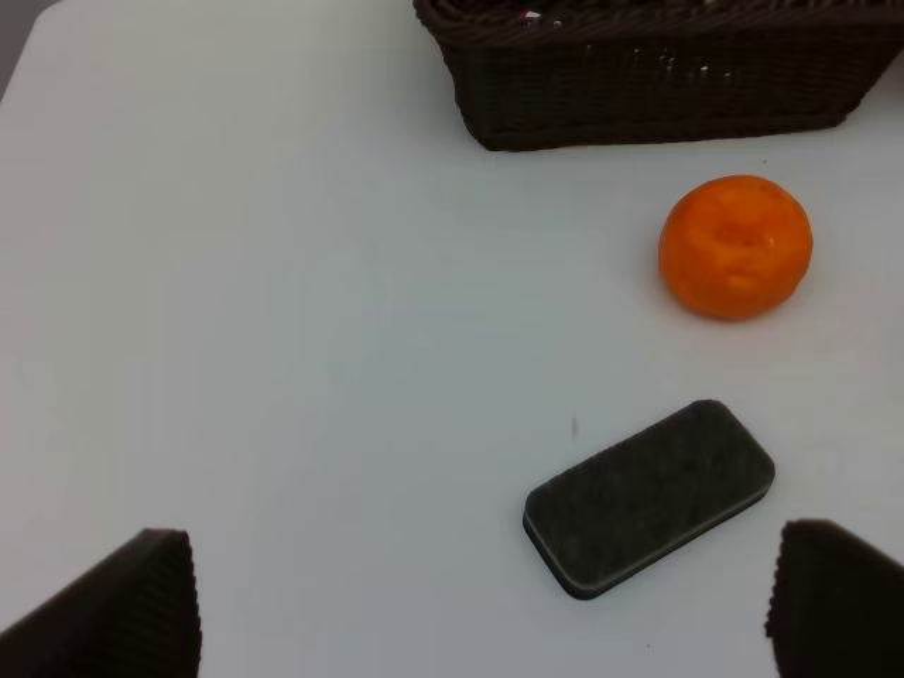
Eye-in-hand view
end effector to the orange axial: 30.3 centimetres
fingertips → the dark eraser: 27.0 centimetres
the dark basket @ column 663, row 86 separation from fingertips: 41.2 centimetres
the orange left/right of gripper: right
